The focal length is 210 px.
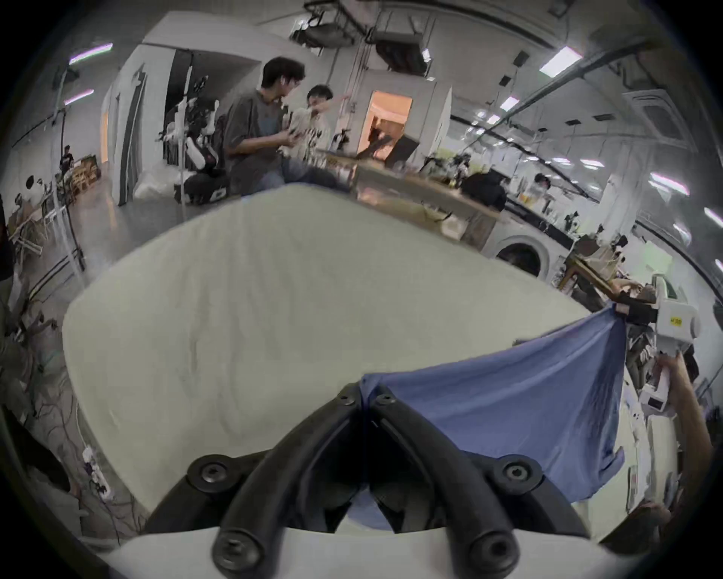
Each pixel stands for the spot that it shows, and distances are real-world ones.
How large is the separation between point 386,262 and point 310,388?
0.381 m

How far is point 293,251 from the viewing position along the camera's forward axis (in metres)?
0.483

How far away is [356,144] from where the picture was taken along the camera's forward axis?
5084 mm

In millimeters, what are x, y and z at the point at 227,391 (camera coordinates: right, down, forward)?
(-172, 130, 220)

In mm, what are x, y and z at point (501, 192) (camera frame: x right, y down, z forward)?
(769, -537, 938)

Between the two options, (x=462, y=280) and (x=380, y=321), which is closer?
(x=380, y=321)

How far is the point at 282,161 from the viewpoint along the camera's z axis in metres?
1.149

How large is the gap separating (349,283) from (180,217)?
2.220m

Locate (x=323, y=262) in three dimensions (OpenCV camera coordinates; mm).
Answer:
(-87, -62, 477)

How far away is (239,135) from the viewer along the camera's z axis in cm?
82.8

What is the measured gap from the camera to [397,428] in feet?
0.229

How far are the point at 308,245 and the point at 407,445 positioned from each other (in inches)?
20.01

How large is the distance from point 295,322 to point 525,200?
151.8cm

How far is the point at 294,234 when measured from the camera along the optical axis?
546mm

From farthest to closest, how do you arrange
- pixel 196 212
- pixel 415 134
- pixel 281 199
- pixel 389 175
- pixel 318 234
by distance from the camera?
pixel 415 134 → pixel 196 212 → pixel 389 175 → pixel 281 199 → pixel 318 234

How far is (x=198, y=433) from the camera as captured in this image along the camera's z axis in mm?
166

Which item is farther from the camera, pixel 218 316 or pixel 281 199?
pixel 281 199

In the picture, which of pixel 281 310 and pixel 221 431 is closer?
pixel 221 431

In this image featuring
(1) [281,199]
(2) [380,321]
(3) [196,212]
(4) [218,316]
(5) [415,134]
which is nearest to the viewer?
(4) [218,316]

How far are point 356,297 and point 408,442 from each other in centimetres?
35.6

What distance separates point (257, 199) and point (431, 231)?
720 millimetres

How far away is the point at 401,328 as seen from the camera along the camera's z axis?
0.383 m

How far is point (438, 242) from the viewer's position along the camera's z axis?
31.17 inches
